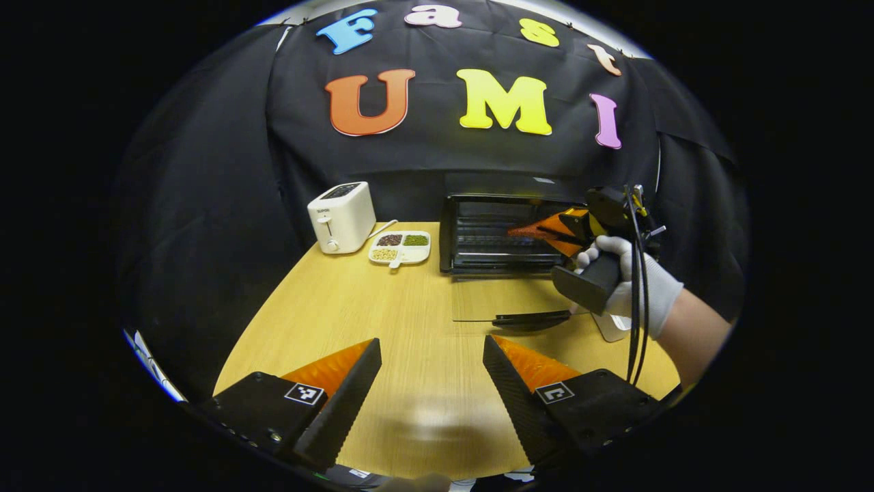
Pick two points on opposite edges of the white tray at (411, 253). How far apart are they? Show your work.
Real size: about 15.1 cm
Edge pixels: (369, 250), (430, 248)
Size in the image = sqrt((430 - 369)^2 + (250 - 248)^2) = 61 px
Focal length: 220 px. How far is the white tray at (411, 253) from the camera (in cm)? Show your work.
Depth = focal length * real size / size in the image = 220 * 15.1 / 61 = 54.5 cm
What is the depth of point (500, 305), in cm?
38.0
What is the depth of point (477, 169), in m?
0.64
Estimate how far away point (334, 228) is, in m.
0.48
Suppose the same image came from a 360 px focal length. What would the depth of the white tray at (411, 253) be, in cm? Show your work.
Depth = focal length * real size / size in the image = 360 * 15.1 / 61 = 89.1 cm
